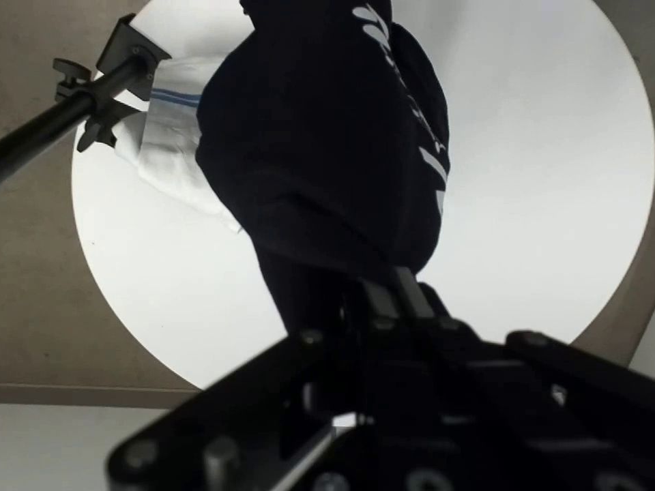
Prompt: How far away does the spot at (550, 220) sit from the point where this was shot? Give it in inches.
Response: Approximately 32.0 in

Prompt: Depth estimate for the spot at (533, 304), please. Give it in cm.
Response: Approximately 90.1 cm

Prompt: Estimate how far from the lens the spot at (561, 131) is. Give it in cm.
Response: Approximately 73.7 cm

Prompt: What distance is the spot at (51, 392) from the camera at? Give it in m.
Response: Approximately 2.035 m

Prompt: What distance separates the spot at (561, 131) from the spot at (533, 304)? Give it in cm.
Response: Approximately 31.3 cm

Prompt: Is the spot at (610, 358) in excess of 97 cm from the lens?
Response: Yes

